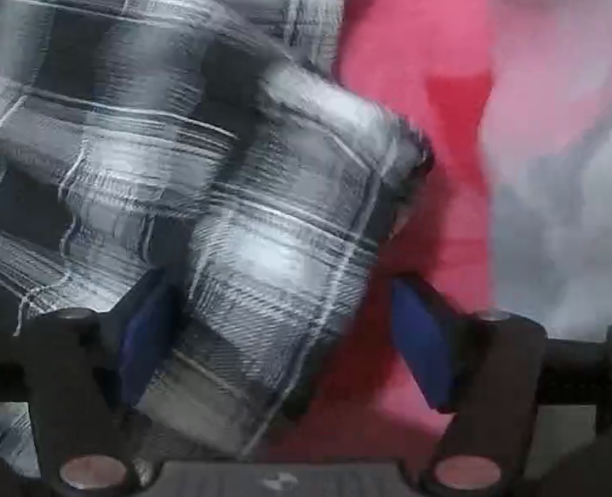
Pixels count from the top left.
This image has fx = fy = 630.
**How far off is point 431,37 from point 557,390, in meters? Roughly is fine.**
Best guess: 0.15 meters.

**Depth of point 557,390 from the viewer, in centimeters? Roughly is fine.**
The depth is 9 centimeters.

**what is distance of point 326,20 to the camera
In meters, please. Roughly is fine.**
Depth: 0.20 meters.

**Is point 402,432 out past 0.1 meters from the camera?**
yes

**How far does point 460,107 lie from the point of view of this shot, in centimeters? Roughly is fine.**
About 20 centimeters.

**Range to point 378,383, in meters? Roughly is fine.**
0.21 meters or so.

